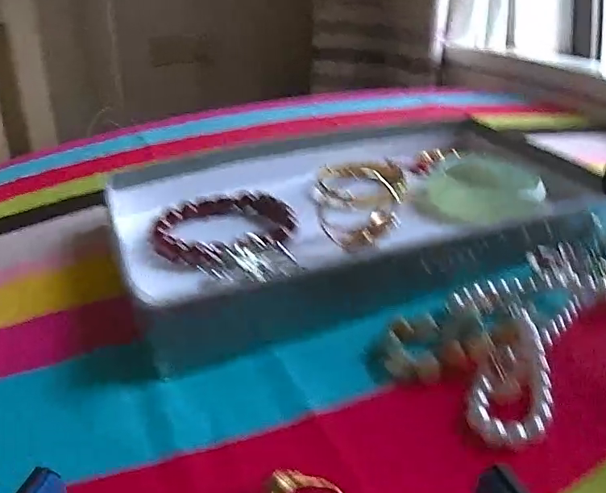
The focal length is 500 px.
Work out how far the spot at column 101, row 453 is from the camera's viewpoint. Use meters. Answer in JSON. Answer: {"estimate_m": 0.148}
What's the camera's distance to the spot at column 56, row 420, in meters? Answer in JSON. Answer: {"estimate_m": 0.161}
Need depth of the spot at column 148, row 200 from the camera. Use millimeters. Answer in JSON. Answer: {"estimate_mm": 318}
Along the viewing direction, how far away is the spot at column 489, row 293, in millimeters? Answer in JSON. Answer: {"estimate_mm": 211}
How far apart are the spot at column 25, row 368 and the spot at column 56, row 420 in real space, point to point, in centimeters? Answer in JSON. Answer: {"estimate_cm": 4.2}
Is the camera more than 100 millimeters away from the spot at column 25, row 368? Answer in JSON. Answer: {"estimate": true}
